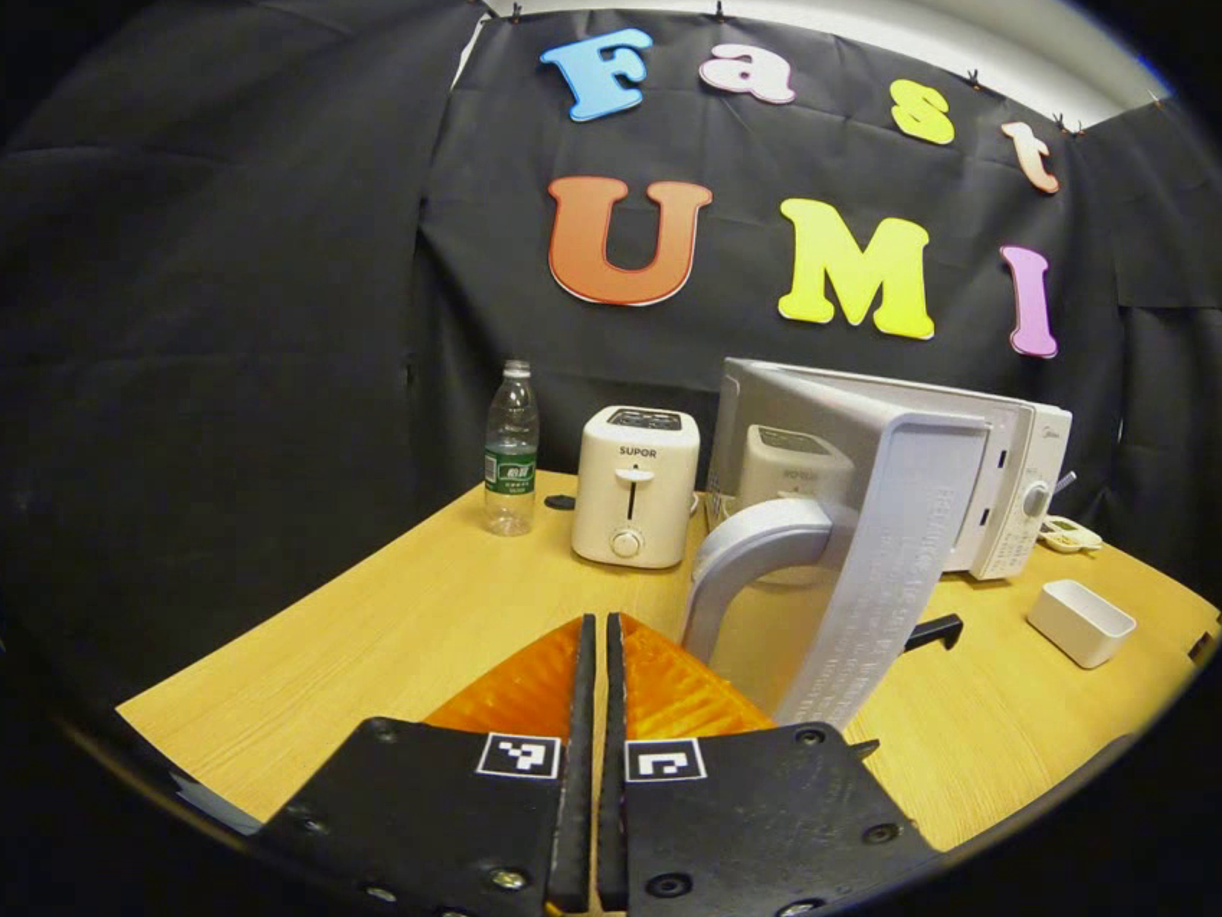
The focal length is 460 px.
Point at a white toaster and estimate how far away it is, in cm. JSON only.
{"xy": [636, 462], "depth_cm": 42.4}
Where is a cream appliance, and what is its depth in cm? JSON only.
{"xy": [924, 462], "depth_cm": 11.5}
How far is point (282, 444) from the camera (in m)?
0.570
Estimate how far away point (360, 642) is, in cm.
25.6
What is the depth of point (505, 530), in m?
0.489
